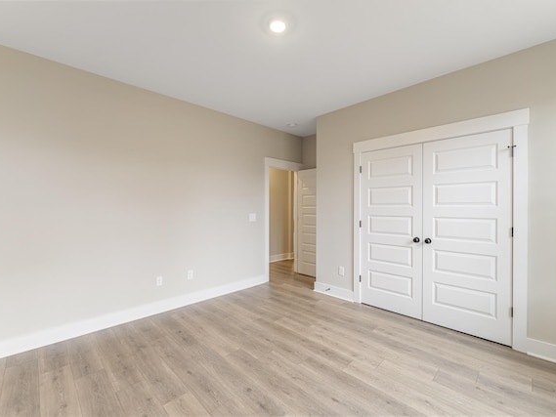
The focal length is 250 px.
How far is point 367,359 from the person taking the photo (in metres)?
2.16

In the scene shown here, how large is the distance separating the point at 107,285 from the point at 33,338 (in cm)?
69

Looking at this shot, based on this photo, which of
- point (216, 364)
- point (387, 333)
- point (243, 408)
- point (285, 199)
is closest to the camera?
point (243, 408)

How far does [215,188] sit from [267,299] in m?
1.80

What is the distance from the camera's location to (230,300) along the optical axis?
363 centimetres

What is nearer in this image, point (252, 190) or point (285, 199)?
point (252, 190)

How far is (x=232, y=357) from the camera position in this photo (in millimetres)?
2232

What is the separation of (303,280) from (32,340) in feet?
11.6

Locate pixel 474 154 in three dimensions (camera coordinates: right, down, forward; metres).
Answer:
(2.00, -0.55, 2.50)

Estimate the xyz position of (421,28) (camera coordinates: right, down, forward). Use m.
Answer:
(1.16, -1.45, 1.99)

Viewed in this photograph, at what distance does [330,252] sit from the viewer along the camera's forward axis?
381 centimetres

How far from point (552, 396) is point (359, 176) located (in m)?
2.58

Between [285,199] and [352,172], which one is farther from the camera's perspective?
[285,199]

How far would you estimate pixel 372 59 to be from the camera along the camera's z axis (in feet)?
7.91

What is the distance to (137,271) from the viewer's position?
307 cm

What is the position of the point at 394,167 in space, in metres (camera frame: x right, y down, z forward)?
(1.45, -0.51, 3.10)

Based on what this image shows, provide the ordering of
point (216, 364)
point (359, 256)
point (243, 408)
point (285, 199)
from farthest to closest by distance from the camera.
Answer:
point (285, 199) > point (359, 256) > point (216, 364) > point (243, 408)

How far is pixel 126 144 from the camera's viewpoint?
300 centimetres

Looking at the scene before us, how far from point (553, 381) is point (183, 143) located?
435cm

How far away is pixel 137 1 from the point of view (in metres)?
1.79

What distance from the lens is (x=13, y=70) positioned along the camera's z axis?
7.73 ft

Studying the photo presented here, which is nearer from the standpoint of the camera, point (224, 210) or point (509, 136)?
point (509, 136)

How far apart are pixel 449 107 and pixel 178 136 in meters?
3.28
